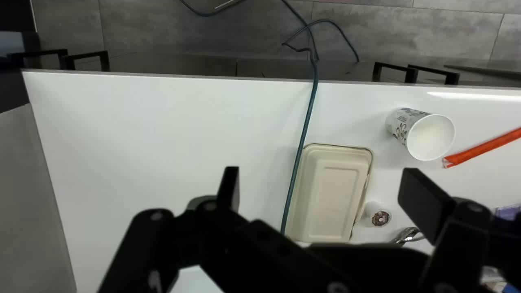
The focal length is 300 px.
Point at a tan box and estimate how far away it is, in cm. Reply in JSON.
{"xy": [333, 199], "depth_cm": 59.5}
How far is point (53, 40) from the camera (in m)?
1.295
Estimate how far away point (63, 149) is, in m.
0.596
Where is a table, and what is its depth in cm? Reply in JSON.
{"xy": [163, 134], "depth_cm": 59.9}
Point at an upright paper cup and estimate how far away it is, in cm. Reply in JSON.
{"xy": [432, 136], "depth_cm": 53.6}
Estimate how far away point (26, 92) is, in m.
0.548
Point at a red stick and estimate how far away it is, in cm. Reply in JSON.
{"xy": [484, 147], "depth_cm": 66.2}
